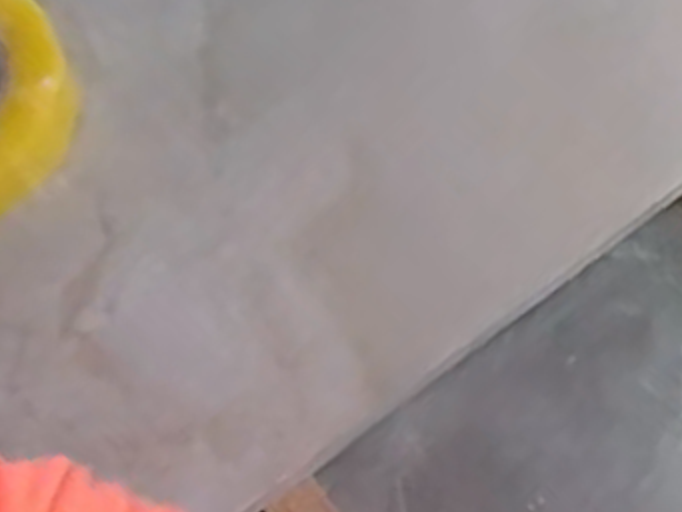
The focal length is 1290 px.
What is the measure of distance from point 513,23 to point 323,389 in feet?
0.660

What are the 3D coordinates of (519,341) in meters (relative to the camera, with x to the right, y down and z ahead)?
(0.082, 0.039, 0.592)

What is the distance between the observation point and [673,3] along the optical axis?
2.018ft

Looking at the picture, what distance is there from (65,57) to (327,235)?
141 millimetres

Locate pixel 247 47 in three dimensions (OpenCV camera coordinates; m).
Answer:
(-0.044, -0.099, 0.615)

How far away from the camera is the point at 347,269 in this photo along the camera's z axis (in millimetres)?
571

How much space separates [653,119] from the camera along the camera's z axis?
593 mm

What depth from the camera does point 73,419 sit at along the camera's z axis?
0.553 metres

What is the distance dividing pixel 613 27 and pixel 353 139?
0.456ft

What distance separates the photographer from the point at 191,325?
22.29 inches

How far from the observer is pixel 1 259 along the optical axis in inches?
22.95

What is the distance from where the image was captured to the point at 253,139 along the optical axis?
23.48 inches

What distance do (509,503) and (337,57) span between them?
221mm

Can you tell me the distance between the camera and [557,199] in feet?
1.897

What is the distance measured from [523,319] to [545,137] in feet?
0.277

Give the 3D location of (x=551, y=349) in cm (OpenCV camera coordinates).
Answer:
(9.7, 4.3, 59.2)

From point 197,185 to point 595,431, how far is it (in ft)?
0.688

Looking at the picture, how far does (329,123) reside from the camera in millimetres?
599
